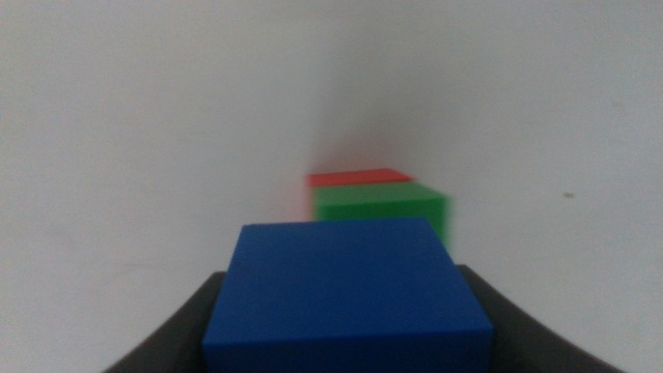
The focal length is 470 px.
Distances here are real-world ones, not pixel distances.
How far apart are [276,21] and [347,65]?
0.047 m

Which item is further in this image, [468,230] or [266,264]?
[468,230]

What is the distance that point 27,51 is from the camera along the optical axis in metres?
0.247

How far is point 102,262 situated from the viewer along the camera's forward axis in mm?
265

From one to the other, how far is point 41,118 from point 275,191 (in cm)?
13.0

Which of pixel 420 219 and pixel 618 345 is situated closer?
pixel 420 219

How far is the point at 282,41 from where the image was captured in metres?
0.263

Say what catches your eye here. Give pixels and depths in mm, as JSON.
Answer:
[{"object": "blue cube", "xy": [344, 290], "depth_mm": 107}, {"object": "green cube", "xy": [383, 203], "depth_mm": 190}]

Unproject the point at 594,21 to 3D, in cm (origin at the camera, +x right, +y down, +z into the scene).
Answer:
(16.2, -10.2, 28.9)

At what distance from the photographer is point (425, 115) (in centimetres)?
28.0

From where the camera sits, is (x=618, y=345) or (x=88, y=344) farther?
(x=618, y=345)

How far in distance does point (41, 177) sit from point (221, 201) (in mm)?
96

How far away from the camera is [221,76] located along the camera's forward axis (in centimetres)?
26.1

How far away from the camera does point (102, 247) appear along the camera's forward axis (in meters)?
0.264

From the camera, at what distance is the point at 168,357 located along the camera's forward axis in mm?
80

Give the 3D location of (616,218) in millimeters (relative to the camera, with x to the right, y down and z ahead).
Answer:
(184, 20, 304)

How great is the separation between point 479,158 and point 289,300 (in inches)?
8.44

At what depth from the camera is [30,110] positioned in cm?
25.1
